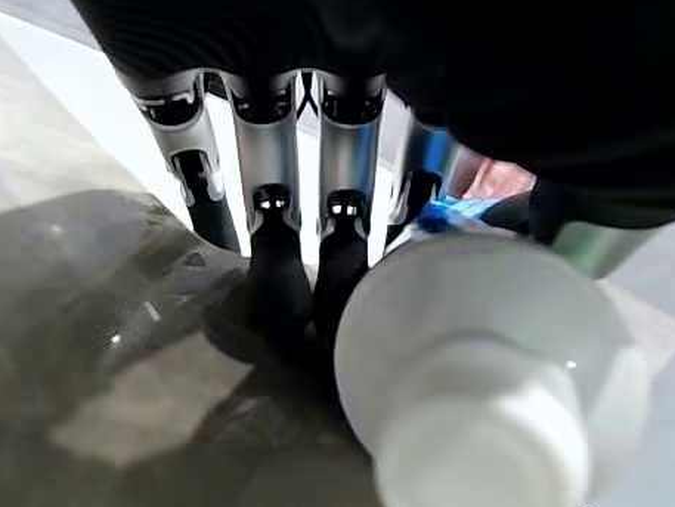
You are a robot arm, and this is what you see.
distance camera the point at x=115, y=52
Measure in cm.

7.7 cm

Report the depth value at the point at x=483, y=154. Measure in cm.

6.9 cm

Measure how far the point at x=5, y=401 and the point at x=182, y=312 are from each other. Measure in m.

0.049 m

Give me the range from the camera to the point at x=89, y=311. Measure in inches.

4.4 in

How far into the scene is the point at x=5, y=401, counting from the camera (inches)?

3.4 in

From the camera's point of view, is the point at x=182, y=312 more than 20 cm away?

no

